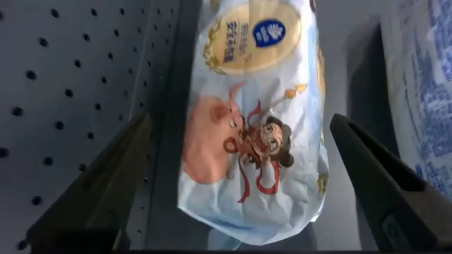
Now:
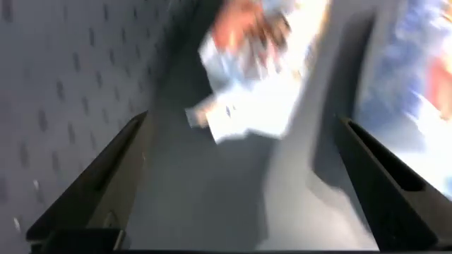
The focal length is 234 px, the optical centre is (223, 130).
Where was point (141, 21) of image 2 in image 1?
[108, 141]
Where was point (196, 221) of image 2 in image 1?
out of view
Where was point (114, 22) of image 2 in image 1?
[73, 164]
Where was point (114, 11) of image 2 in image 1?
[68, 154]
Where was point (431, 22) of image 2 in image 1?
out of view
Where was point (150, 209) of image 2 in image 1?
out of view
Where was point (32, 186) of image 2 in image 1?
out of view
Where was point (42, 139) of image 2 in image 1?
out of view
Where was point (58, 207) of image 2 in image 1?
on the gripper
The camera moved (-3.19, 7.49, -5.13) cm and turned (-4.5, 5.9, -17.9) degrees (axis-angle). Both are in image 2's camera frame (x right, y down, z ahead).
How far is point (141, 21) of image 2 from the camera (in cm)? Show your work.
Match in image 1: (108, 141)
Lens distortion: small
Without the rotation = (108, 141) rotated by (4.5, -5.9, 17.9) degrees = (81, 81)
Parallax in x = 81 − 141 = -60 px
Pixels from centre = 81 − 223 = -142 px
Depth = (focal length × move right − pixels from centre × move ahead) ÷ parallax = (234 × (-3.19) − (-142) × (-5.13)) ÷ (-60) = (-746.46 − 728.46) ÷ (-60) = -1474.92 ÷ (-60) = 24.6 cm
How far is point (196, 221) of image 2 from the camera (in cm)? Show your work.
Match in image 1: out of view, so can't triangulate
Depth ≈ 23.6 cm
